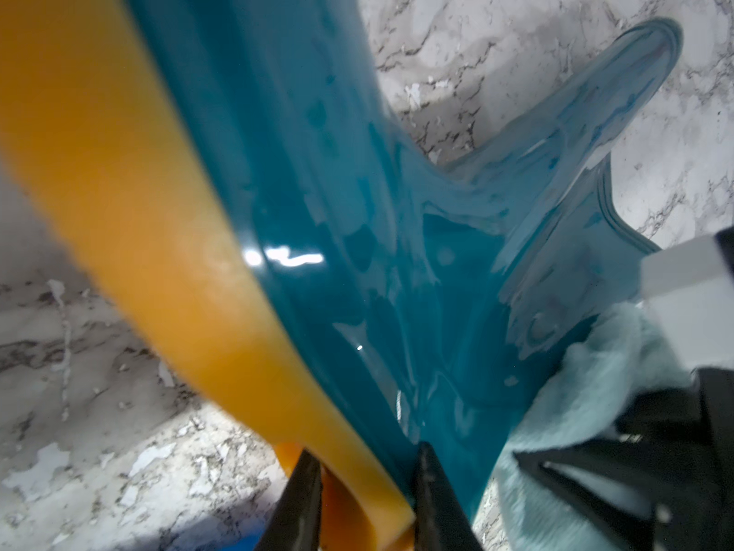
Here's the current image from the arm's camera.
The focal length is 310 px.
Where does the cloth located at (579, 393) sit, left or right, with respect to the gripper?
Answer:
right
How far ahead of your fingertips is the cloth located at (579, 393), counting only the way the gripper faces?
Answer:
41 mm
